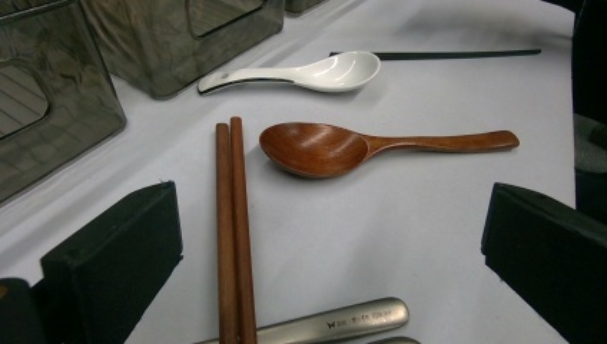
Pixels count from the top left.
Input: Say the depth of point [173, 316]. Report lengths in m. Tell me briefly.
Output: Roughly 0.130 m.
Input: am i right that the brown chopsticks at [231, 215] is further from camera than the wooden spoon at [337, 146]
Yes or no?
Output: no
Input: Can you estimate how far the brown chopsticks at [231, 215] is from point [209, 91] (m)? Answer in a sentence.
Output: I'd say 0.107 m.
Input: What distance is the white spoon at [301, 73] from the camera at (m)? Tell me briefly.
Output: Roughly 0.234 m from the viewpoint.
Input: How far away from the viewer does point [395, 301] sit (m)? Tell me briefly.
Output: Maybe 0.142 m.
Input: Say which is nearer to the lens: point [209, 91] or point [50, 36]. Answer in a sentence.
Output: Point [50, 36] sits closer.
